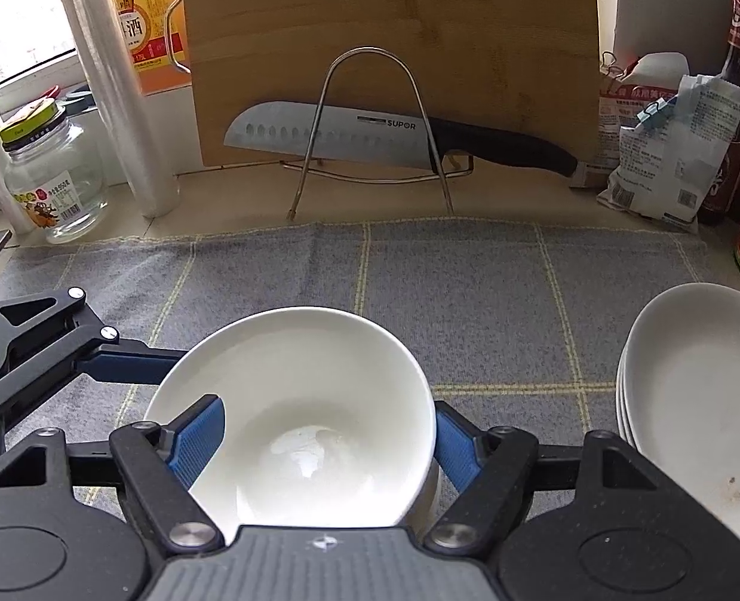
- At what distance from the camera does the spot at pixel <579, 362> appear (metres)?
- 0.272 m
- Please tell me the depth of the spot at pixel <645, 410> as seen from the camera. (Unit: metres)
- 0.218 m
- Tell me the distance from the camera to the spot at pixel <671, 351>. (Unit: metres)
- 0.242 m
